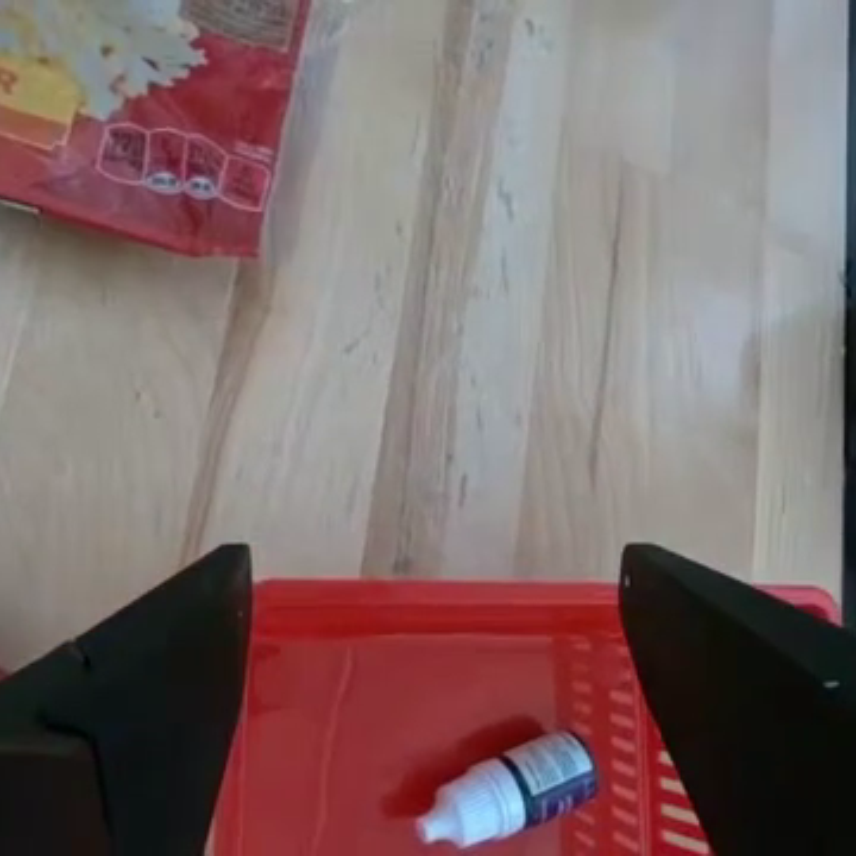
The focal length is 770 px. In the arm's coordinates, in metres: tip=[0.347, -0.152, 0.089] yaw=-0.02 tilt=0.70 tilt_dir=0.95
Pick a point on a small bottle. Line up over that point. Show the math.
Small bottle: pixel (529, 785)
Where the gripper would land: (309, 579)
Gap right in the picture ≈ 0.067 m
Gap up in the picture ≈ -0.049 m
Picture right, in the arm's axes = (cos(yaw), sin(yaw)) = (cos(-0.02), sin(-0.02)) = (1.000, -0.020)
Picture up, in the arm's axes = (-sin(yaw), cos(yaw)) = (0.020, 1.000)
Move = gap right × picture right + gap up × picture up = 0.067 × (1.000, -0.020) + (-0.049) × (0.020, 1.000) = (0.066, -0.050) m
New position = tip + move = (0.347, -0.152) + (0.066, -0.050) = (0.413, -0.202) m
Length of the move = √(0.066² + (-0.050)²) = 0.083 m
Lined up to begin with (within 0.02 m)? 0.083 ≥ 0.02, so no
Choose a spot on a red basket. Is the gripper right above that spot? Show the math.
Red basket: pixel (412, 676)
Where the gripper would land: (309, 579)
Gap right in the picture ≈ 0.044 m
Gap up in the picture ≈ -0.023 m
Picture right, in the arm's axes = (cos(yaw), sin(yaw)) = (cos(-0.02), sin(-0.02)) = (1.000, -0.020)
Picture up, in the arm's axes = (-sin(yaw), cos(yaw)) = (0.020, 1.000)
Move = gap right × picture right + gap up × picture up = 0.044 × (1.000, -0.020) + (-0.023) × (0.020, 1.000) = (0.044, -0.024) m
New position = tip + move = (0.347, -0.152) + (0.044, -0.024) = (0.391, -0.176) m
Length of the move = √(0.044² + (-0.024)²) = 0.050 m
Lined up (within 0.02 m)? 0.050 ≥ 0.02, so no
